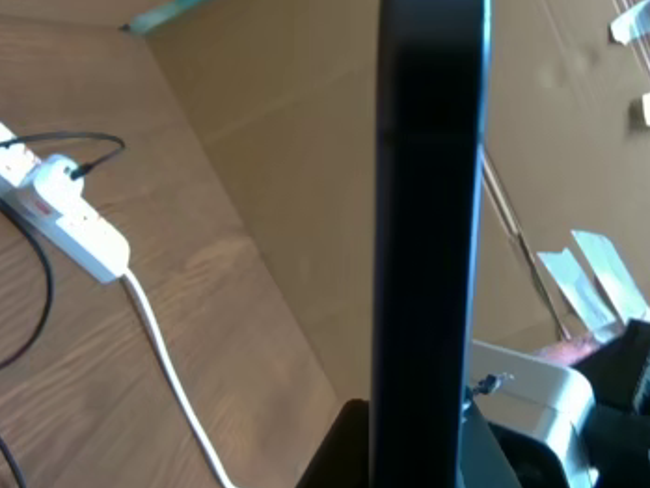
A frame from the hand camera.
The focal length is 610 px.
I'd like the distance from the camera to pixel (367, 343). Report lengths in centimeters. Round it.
Close to 114 centimeters.

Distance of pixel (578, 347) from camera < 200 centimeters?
yep

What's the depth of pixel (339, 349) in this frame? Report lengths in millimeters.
That's 1161 millimeters.

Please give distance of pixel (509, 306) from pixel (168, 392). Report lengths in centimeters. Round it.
Straight line: 61 centimeters.

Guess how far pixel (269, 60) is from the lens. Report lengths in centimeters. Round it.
Depth: 104 centimeters.

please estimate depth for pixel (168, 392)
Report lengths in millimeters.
Roughly 746 millimeters from the viewpoint.

